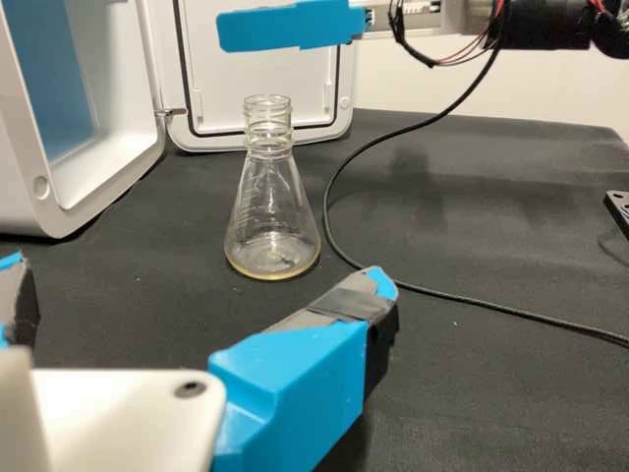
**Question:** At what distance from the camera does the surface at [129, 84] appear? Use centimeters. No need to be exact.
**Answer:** Approximately 53 centimeters.

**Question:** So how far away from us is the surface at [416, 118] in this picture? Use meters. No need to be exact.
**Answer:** It's about 0.77 meters away.

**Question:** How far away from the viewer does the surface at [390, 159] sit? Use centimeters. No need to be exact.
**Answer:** The camera is 59 centimeters from the surface at [390, 159].

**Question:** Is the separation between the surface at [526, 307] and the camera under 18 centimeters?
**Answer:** no

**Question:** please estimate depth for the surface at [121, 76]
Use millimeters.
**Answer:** About 530 millimeters from the camera.

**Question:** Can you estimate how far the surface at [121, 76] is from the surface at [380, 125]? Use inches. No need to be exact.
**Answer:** I'd say 16 inches.

